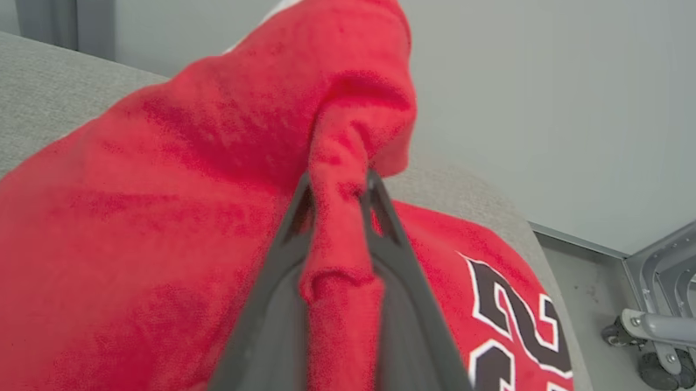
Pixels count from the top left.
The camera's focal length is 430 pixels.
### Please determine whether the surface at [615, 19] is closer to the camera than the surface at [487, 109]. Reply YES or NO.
YES

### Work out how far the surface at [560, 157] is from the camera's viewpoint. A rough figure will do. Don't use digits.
six hundred seventy millimetres

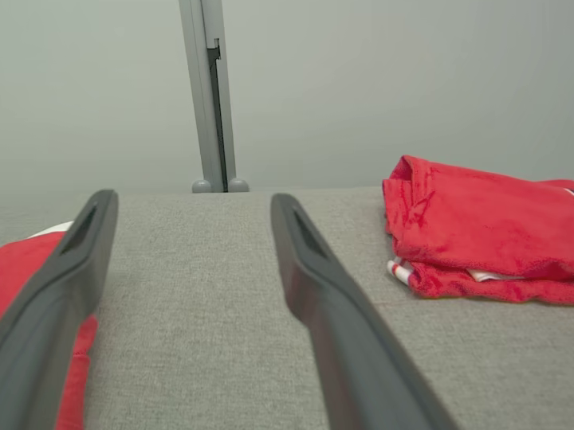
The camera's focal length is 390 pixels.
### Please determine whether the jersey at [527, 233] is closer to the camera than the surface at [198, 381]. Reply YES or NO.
NO

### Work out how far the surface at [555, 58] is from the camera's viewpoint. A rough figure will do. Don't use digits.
six hundred fifty-six millimetres

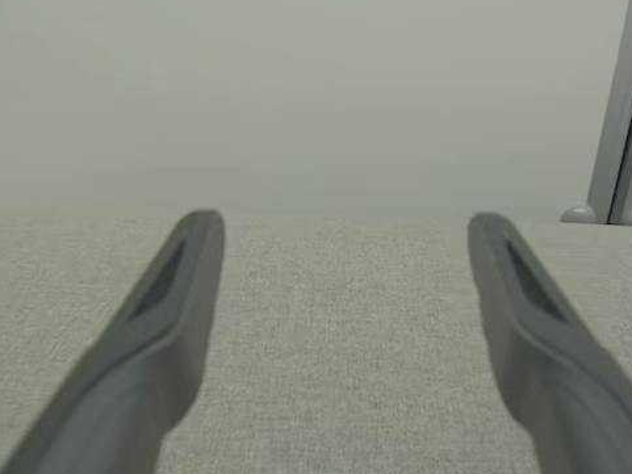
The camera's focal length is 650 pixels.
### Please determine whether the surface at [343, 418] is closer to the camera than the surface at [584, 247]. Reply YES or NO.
YES

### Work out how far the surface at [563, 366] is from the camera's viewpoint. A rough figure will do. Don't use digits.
seventy-four millimetres

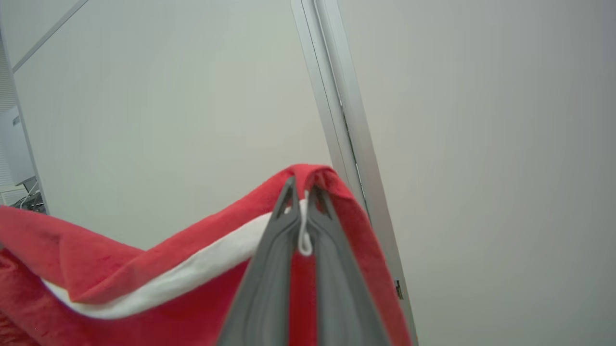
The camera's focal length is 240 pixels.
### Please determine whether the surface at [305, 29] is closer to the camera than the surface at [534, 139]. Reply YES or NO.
NO

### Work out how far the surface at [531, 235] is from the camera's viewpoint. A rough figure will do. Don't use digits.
three hundred twenty-three millimetres

